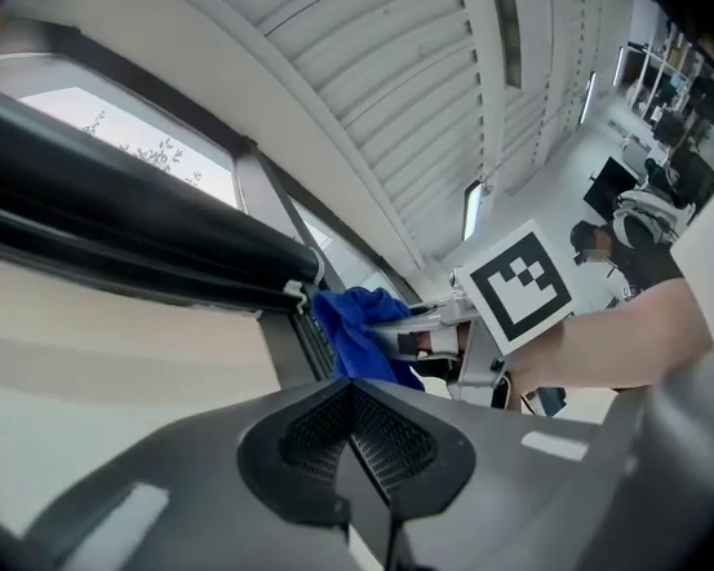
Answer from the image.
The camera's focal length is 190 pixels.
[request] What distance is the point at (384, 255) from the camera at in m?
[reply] 2.12m.
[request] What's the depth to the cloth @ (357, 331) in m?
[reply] 0.17m.
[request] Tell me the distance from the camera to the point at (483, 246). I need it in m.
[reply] 3.06m.
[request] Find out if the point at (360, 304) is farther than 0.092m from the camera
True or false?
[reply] True.
